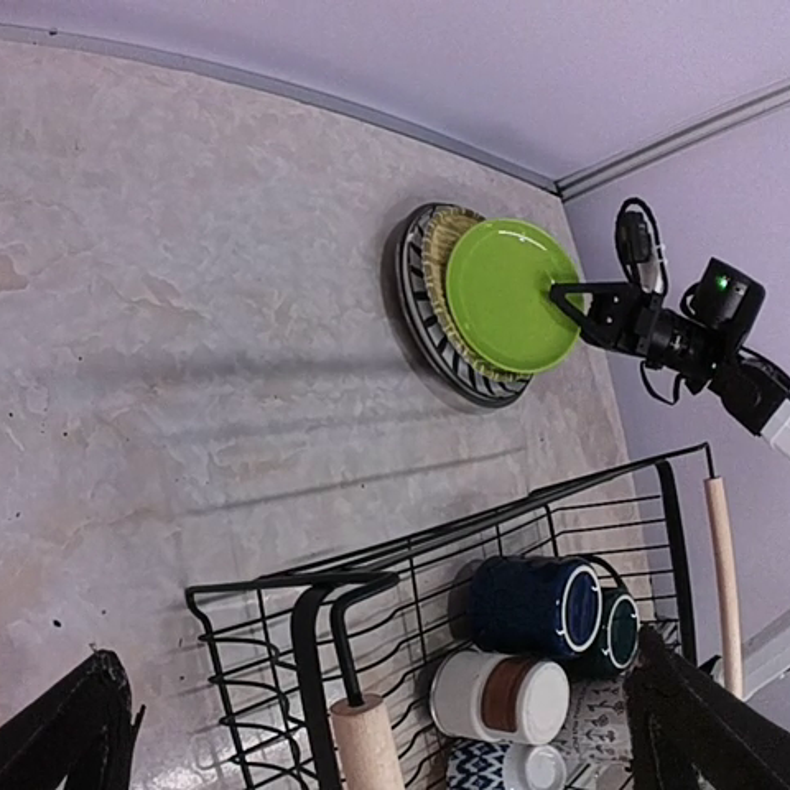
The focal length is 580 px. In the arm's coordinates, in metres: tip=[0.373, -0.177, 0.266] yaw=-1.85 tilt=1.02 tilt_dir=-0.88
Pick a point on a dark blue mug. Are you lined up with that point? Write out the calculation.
Dark blue mug: at (534, 604)
Spot straight below the gripper: (63, 607)
Error right in the picture ≈ 0.315 m
Error up in the picture ≈ -0.003 m
Picture right, in the arm's axes = (cos(yaw), sin(yaw)) = (cos(-1.85), sin(-1.85)) = (-0.276, -0.961)
Picture up, in the arm's axes = (-sin(yaw), cos(yaw)) = (0.961, -0.276)
Move = error right × picture right + error up × picture up = 0.315 × (-0.276, -0.961) + (-0.003) × (0.961, -0.276) = (-0.090, -0.302) m
Target = tip + move = (0.373, -0.177) + (-0.090, -0.302) = (0.283, -0.479) m
Length of the move = √((-0.090)² + (-0.302)²) = 0.315 m
Lined up (within 0.02 m)? 0.315 ≥ 0.02, so no
